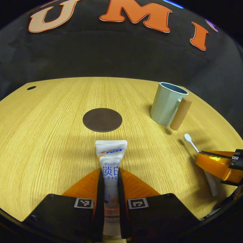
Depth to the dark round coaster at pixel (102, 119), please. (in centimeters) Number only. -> 25.7
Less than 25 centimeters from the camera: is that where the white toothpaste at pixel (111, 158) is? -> Yep
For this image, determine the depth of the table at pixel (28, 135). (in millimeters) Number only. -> 178
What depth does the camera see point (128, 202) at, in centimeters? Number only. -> 6.2
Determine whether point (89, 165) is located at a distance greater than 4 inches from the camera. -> Yep
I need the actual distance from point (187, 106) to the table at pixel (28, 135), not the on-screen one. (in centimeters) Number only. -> 34.5
